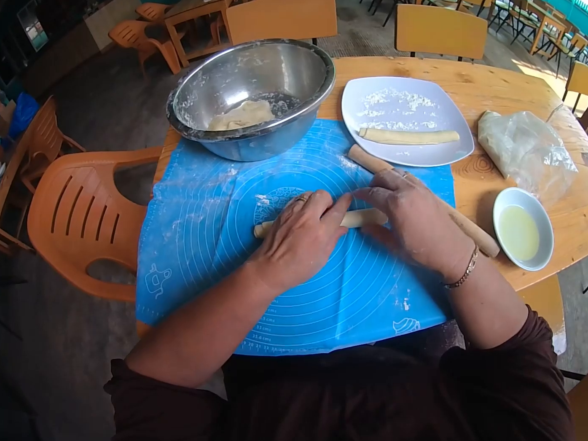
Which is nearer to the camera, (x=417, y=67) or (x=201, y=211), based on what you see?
(x=201, y=211)

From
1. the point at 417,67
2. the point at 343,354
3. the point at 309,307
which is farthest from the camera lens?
the point at 417,67

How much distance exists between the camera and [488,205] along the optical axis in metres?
0.329

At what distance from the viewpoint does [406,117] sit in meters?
0.412

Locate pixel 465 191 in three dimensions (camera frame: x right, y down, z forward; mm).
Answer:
(270, -44, 344)

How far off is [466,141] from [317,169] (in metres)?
0.276

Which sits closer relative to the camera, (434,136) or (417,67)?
(434,136)

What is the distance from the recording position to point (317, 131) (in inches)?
16.71

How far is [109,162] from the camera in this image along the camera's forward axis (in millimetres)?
765

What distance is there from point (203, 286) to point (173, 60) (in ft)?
6.551

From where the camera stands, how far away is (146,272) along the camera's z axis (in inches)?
13.77

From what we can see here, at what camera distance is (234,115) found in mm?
397

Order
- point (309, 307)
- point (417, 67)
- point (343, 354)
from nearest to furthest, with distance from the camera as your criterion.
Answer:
point (309, 307), point (343, 354), point (417, 67)

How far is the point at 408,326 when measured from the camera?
0.283m

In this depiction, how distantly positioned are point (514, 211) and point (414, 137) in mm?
203

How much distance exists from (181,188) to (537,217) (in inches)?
22.90

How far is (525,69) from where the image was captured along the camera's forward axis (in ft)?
4.265

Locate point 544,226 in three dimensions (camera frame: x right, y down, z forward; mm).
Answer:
(393, 13, 263)

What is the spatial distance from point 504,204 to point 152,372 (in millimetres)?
507

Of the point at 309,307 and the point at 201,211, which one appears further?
the point at 201,211

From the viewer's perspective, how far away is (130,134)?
1.562 meters

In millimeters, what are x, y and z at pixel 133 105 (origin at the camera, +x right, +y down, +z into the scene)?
(-1302, -894, 1632)

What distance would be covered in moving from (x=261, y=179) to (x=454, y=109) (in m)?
0.395
